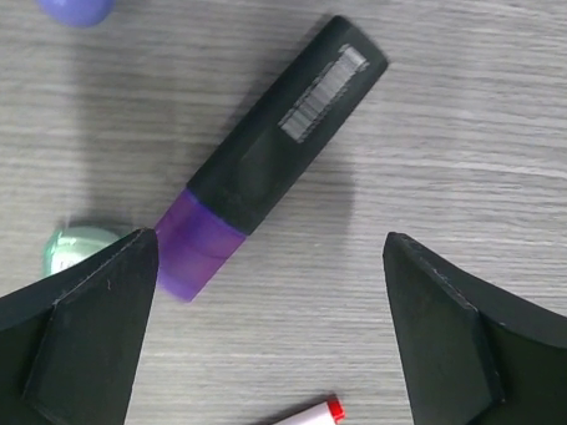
Query: The surface at (38, 411) closer than the surface at (28, 84)?
[A] Yes [B] No
Result: [A]
Query: Of the two, the surface at (132, 35) and the surface at (338, 365), which one is farther back?
[A] the surface at (132, 35) [B] the surface at (338, 365)
Result: [B]
Query: The surface at (28, 84) from the surface at (132, 35), distance?
[A] 23 cm [B] 4 cm [C] 12 cm [D] 7 cm
Result: [B]
Query: hey which is further back, the surface at (178, 294) or the surface at (28, 335)
[A] the surface at (178, 294) [B] the surface at (28, 335)
Result: [A]
Query: what is distance of the surface at (92, 386) to the camera
[A] 10 cm [B] 5 cm [C] 7 cm [D] 15 cm
Result: [A]
Query: Please determine how far apart the surface at (28, 335) and the surface at (92, 386) are.
[A] 2 cm [B] 3 cm
Result: [B]
Query: Estimate, in the real 3D scene, the distance from the surface at (338, 365) to the surface at (178, 294).
[A] 42 cm [B] 8 cm [C] 13 cm [D] 24 cm
Result: [B]
